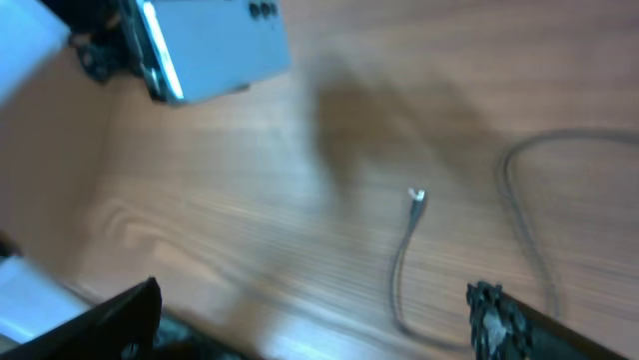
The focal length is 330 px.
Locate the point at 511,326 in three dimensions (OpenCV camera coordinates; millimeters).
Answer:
(46, 35, 75)

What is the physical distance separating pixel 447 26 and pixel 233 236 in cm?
44.1

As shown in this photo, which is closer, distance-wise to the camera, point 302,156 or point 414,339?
point 414,339

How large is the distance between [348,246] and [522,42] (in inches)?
12.30

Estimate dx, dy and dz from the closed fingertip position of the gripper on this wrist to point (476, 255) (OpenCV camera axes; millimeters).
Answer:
(173, 47, 253)

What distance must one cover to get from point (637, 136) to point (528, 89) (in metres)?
0.101

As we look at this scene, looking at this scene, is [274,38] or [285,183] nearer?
[274,38]

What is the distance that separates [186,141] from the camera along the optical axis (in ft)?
2.144

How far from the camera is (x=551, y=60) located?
33.8 centimetres

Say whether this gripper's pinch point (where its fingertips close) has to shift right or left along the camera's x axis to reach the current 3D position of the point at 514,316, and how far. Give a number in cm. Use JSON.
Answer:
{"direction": "right", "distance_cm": 4.6}

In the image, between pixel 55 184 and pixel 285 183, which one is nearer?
pixel 285 183

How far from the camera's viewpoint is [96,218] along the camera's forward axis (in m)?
0.803

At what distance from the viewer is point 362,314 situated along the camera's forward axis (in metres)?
0.405

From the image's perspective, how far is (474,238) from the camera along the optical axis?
351 millimetres

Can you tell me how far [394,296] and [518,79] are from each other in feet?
0.927

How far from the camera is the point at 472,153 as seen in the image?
0.366 metres

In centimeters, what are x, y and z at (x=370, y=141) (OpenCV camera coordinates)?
(7.3, -5.1, 43.5)

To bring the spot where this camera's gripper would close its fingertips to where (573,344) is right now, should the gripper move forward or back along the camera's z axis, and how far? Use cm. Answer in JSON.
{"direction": "back", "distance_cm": 3.5}

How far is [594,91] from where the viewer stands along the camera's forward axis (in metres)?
0.315

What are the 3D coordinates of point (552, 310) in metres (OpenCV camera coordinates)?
(0.226, 0.125, 0.306)

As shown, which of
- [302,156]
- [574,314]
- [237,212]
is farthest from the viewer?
[237,212]

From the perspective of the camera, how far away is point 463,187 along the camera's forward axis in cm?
36.5

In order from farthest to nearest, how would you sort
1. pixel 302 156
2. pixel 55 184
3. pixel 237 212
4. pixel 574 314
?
pixel 55 184 > pixel 237 212 > pixel 302 156 > pixel 574 314

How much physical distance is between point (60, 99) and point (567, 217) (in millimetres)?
1023

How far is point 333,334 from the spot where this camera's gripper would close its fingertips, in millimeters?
368

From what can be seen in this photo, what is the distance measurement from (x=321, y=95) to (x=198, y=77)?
0.887 feet

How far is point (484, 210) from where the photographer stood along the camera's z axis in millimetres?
350
